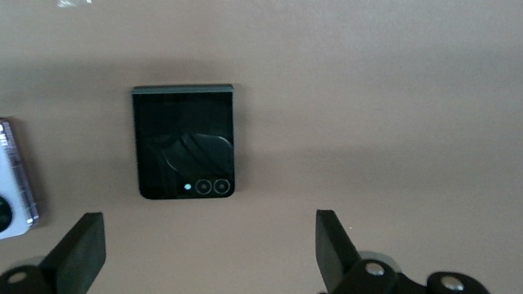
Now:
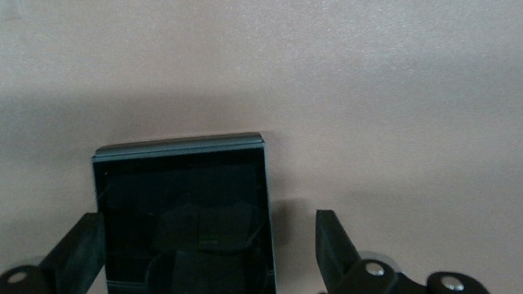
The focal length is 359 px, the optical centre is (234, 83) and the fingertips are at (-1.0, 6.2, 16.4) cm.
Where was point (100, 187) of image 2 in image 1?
[136, 108]
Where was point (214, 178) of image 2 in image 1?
[203, 107]
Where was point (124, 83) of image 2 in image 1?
[151, 48]
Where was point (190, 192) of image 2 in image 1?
[188, 114]
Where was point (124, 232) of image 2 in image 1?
[149, 134]
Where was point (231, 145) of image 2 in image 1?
[213, 89]
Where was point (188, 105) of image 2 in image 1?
[189, 64]
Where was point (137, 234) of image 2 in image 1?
[157, 136]
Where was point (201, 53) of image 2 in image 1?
[199, 33]
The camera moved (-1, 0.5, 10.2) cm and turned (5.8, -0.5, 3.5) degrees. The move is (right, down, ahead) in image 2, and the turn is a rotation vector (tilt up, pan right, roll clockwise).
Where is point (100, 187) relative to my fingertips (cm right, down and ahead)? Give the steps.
Match in image 1: (136, 108)
Lens distortion: small
Corrected for the turn = (136, 108) rotated by (-5.8, 0.5, -3.5) degrees = (141, 151)
Disparity in x = 141 - 100 = 41 px
Pixels from centre = 141 - 234 = -93 px
Depth = (focal length * move right - pixels from centre * move ahead) / disparity = (359 * (-1) - (-93) * 10.2) / 41 = (-359 - (-948.6)) / 41 = 589.6 / 41 = 14.4 cm
Right of the camera = (x - centre x) * depth / focal length = (100 - 234) * 14.4 / 359 = -5.4 cm
Down from the camera = (y - centre y) * depth / focal length = (187 - 83) * 14.4 / 359 = 4.2 cm
Offset = (right, down, depth) - fingertips = (-5.4, 4.2, 14.4) - (-1.0, 6.2, 16.4) = (-4.4, -2.0, -2.0) cm
Between the fingers? no
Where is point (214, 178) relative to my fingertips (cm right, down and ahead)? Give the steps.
Match in image 1: (203, 107)
Lens distortion: small
Corrected for the turn = (203, 107) rotated by (-5.8, 0.5, -3.5) degrees = (208, 146)
Disparity in y = 146 - 178 = -32 px
Pixels from centre = 146 - 83 = 63 px
Depth = (focal length * move down - pixels from centre * move ahead) / disparity = (359 * 0.5 - 63 * 10.2) / (-32) = (179.5 - 642.6) / (-32) = -463.1 / (-32) = 14.5 cm
Right of the camera = (x - centre x) * depth / focal length = (214 - 234) * 14.5 / 359 = -0.8 cm
Down from the camera = (y - centre y) * depth / focal length = (178 - 83) * 14.5 / 359 = 3.8 cm
Offset = (right, down, depth) - fingertips = (-0.8, 3.8, 14.5) - (-1.0, 6.2, 16.4) = (0.2, -2.4, -1.9) cm
Between the fingers? no
